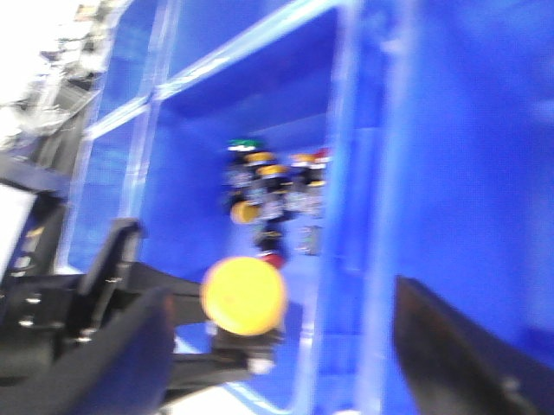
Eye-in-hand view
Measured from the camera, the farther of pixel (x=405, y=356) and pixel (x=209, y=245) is pixel (x=209, y=245).
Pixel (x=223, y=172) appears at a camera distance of 71.2 cm.
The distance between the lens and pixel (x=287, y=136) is 61.3 cm.
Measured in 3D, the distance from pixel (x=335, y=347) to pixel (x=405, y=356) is 18.6 cm.
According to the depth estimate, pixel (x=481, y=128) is 29.1 cm from the camera.
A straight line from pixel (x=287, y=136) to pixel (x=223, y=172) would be 15.1 cm long.
